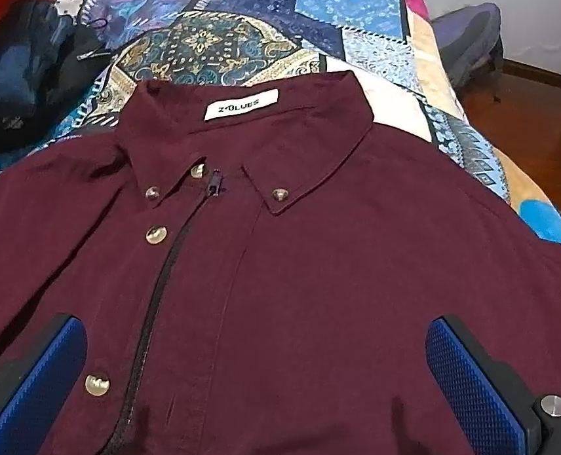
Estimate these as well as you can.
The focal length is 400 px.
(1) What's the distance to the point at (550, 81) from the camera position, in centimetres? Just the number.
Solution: 167.7
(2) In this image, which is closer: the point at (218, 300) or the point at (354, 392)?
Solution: point at (354, 392)
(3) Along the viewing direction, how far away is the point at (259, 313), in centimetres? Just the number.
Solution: 18.3
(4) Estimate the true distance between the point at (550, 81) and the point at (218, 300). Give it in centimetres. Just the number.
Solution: 222.3
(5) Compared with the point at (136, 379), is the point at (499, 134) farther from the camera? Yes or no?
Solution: yes
